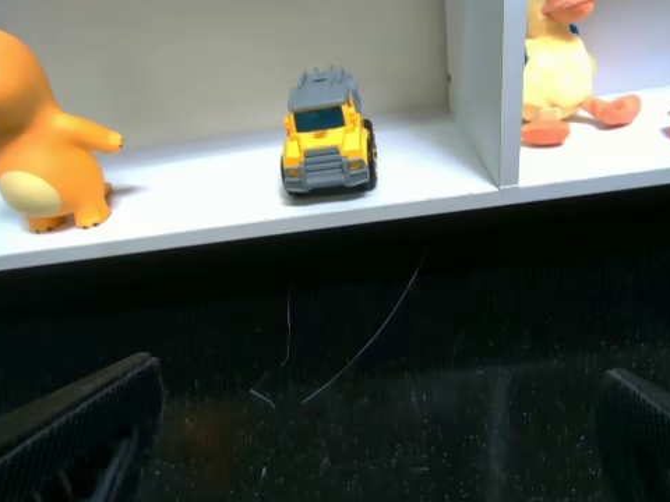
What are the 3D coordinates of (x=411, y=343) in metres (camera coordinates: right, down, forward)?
(0.053, 0.065, 0.313)

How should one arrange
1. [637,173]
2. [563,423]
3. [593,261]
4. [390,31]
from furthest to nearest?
[390,31]
[593,261]
[637,173]
[563,423]

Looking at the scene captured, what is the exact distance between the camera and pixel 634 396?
0.08 m

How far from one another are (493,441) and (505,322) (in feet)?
0.31

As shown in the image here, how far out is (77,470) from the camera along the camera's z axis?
0.249ft

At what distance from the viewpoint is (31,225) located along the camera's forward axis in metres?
0.35

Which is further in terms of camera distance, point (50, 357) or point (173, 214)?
point (50, 357)

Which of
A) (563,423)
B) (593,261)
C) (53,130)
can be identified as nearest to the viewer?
(563,423)

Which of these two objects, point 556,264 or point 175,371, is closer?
point 175,371

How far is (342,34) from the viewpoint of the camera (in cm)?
41.3

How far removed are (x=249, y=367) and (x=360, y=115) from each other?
0.20 m

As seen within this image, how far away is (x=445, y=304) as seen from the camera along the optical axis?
1.120 feet

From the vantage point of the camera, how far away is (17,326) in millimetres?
416

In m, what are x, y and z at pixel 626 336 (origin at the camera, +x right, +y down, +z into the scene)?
(0.190, 0.056, 0.284)

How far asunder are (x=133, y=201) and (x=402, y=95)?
26.5cm

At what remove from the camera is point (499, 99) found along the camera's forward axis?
0.26 meters

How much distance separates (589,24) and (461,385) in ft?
1.09

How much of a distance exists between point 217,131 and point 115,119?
103mm

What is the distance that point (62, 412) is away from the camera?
0.247 feet

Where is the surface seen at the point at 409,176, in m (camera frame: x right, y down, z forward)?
(0.054, -0.053, 0.322)

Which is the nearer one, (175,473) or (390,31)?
(175,473)

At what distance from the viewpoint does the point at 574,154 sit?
30.6 cm
